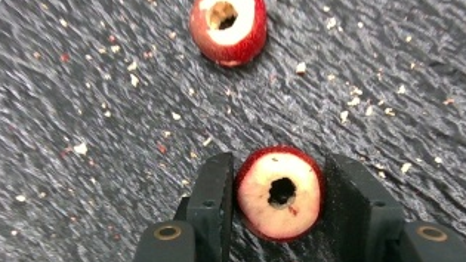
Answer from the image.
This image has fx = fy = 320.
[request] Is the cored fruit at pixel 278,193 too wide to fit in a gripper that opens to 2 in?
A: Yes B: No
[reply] B: No
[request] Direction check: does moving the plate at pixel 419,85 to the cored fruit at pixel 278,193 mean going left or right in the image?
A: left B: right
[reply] A: left
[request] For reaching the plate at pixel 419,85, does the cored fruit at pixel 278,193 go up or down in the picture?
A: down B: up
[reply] B: up
